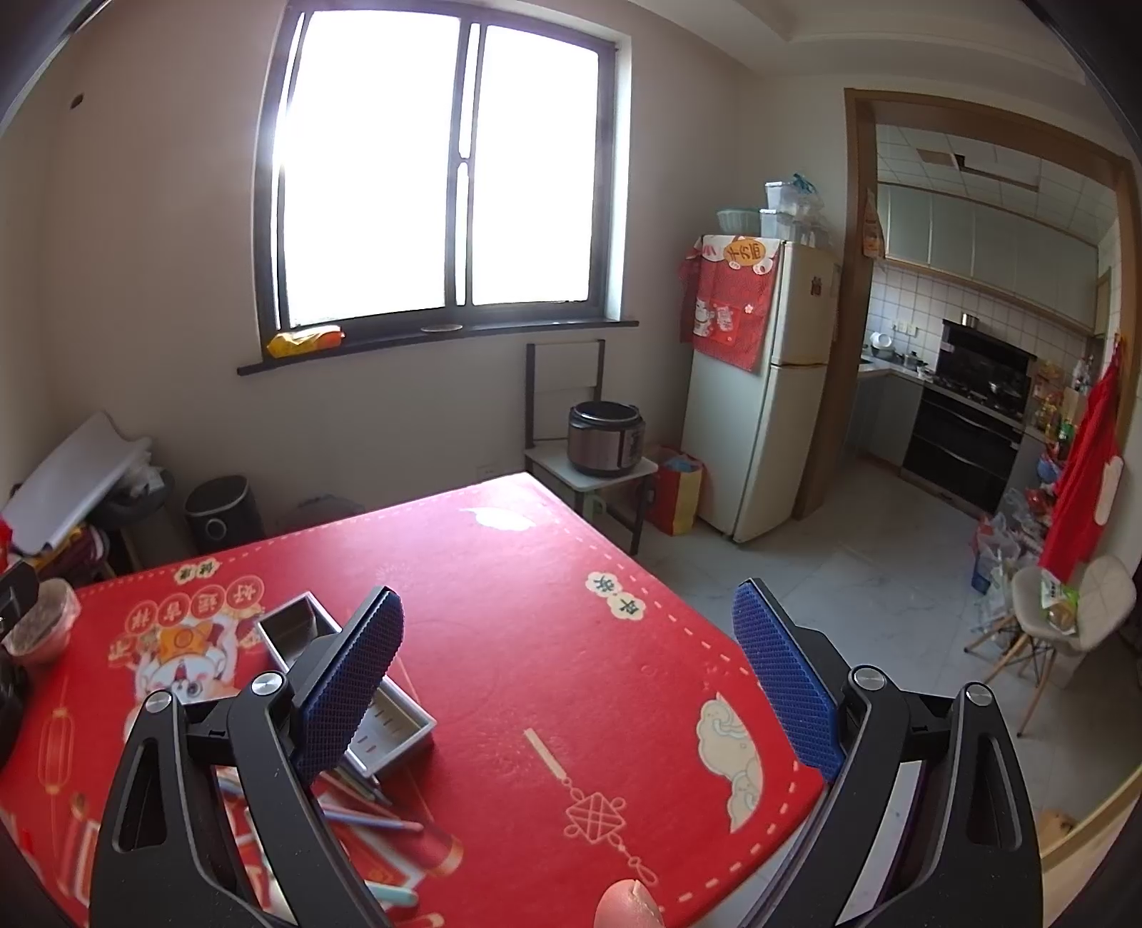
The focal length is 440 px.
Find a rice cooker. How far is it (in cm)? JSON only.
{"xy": [604, 433], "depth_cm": 148.7}
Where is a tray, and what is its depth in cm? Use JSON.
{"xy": [394, 726], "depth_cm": 39.8}
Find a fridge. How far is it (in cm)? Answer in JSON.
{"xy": [751, 423], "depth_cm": 172.9}
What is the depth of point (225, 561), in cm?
59.9
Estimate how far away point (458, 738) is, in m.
0.40
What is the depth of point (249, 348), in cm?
106.5
